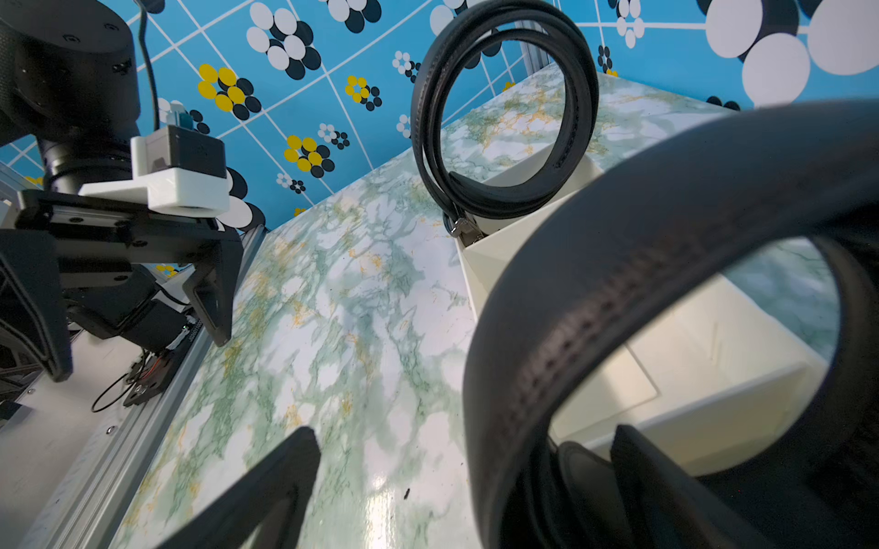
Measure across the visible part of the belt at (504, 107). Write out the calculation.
Actual span: about 12.9 cm
Edge pixels: (412, 121), (598, 94)
Span in pixels = sqrt((598 - 412)^2 + (121 - 94)^2) = 188 px
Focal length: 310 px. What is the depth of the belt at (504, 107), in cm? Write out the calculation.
Distance = focal length * actual span / span in pixels = 310 * 12.9 / 188 = 21.3 cm
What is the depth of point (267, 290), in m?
0.465
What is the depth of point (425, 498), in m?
0.192
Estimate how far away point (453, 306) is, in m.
0.290
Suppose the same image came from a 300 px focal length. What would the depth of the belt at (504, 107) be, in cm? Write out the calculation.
Distance = focal length * actual span / span in pixels = 300 * 12.9 / 188 = 20.6 cm
